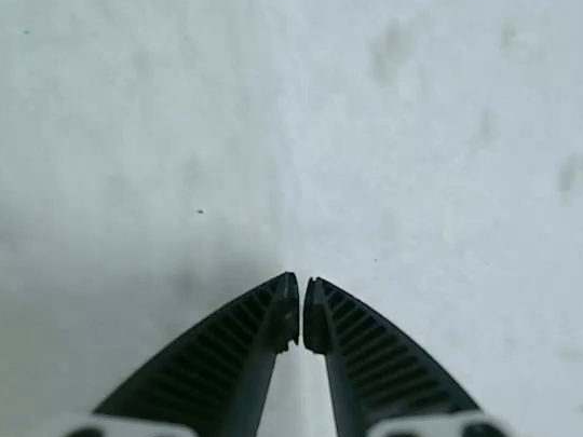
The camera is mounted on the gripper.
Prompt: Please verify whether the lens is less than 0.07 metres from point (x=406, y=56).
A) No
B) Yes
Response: A

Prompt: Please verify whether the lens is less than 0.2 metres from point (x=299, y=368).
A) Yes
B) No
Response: A

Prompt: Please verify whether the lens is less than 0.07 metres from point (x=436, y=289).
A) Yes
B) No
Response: B

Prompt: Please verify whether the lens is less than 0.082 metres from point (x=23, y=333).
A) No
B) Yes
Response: A

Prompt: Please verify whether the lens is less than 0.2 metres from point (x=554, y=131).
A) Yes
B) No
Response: A

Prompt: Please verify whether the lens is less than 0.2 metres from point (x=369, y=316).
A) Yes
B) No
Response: A

